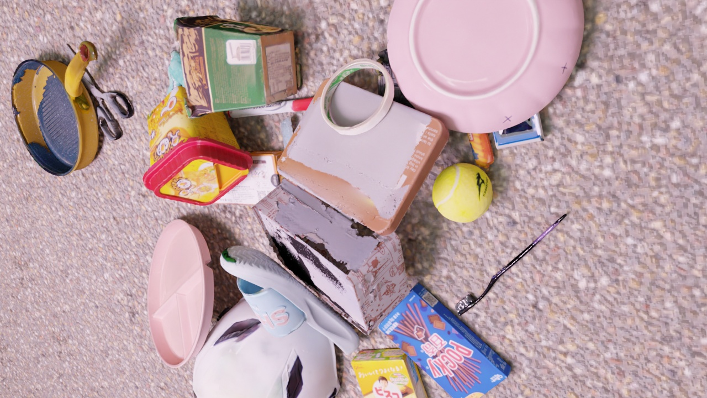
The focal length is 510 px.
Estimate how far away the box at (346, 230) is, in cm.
58.1
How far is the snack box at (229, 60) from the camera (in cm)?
61.6
